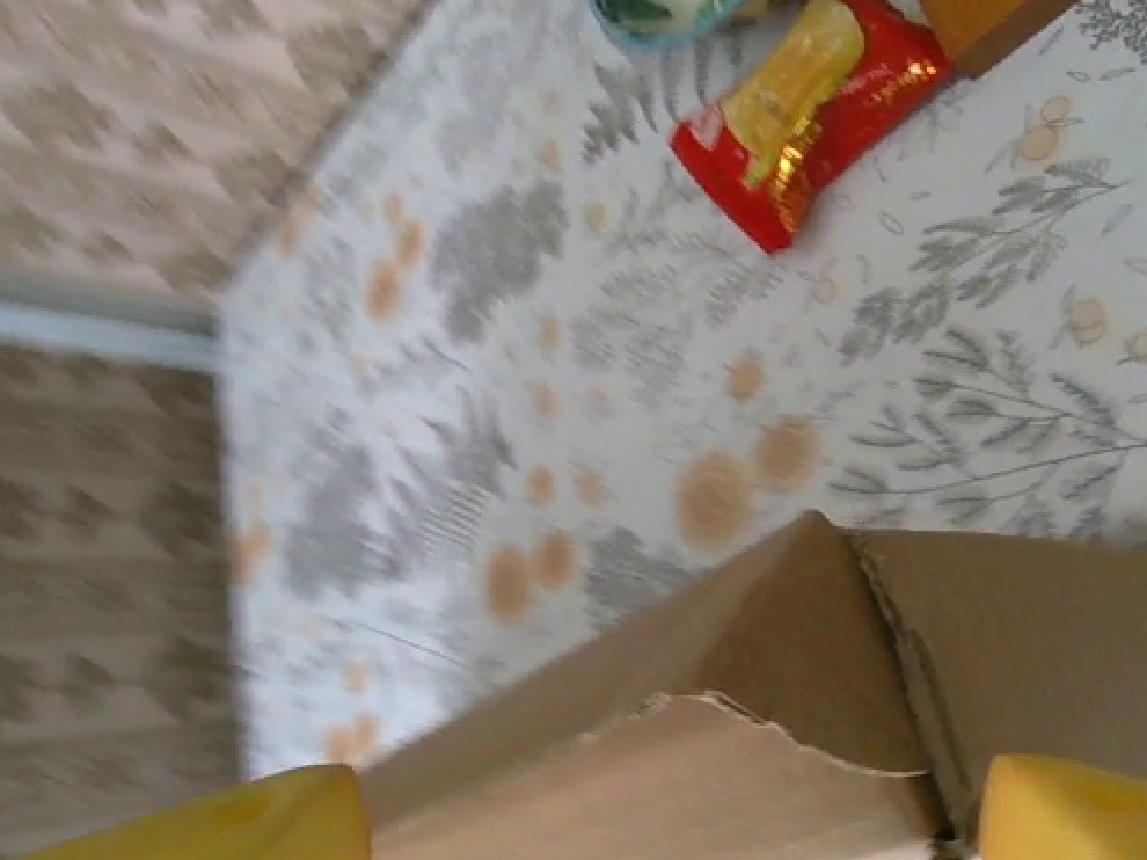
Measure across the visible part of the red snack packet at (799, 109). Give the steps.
Real span: about 9.3 cm
Opposite edges: (714, 199), (895, 9)
Apparent span = sqrt((895 - 714)^2 + (199 - 9)^2) = 262 px
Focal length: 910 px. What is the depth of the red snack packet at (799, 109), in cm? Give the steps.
Depth = focal length * real span / apparent span = 910 * 9.3 / 262 = 32.3 cm
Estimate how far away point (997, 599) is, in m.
0.18
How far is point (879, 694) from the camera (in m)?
0.14
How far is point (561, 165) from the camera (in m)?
0.47
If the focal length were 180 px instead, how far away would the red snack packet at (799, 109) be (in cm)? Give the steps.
Depth = focal length * real span / apparent span = 180 * 9.3 / 262 = 6.4 cm
